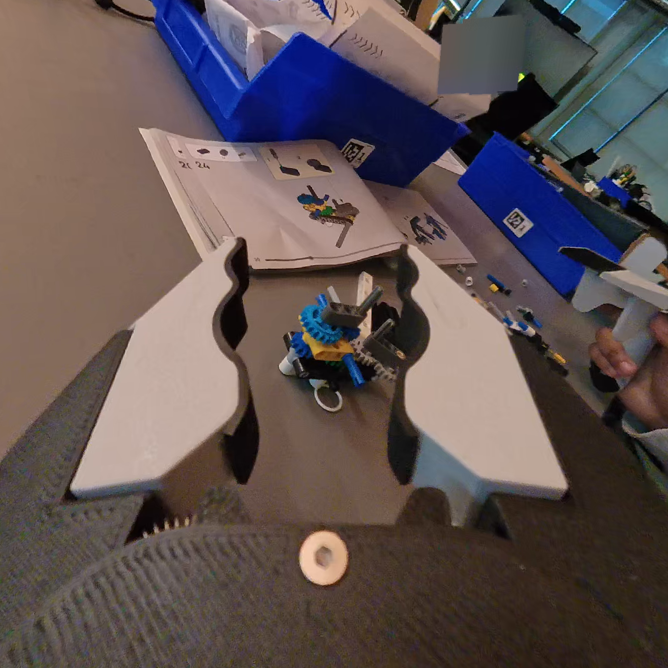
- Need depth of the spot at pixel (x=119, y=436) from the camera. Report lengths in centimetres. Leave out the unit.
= 7.1
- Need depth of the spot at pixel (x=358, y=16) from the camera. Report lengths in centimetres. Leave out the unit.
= 26.8
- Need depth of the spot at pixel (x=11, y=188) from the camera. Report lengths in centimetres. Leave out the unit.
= 17.2
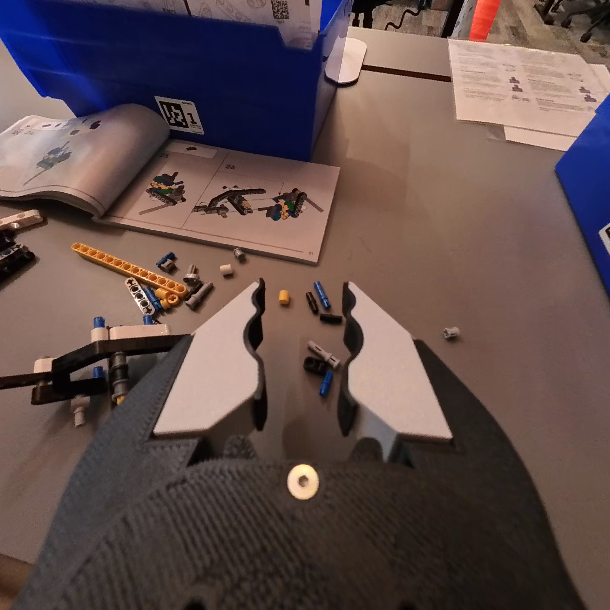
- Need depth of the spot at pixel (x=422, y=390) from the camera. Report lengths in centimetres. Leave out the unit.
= 7.3
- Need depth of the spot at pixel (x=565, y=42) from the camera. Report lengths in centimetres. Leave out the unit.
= 235.5
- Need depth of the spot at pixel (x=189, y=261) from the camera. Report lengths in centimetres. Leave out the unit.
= 20.6
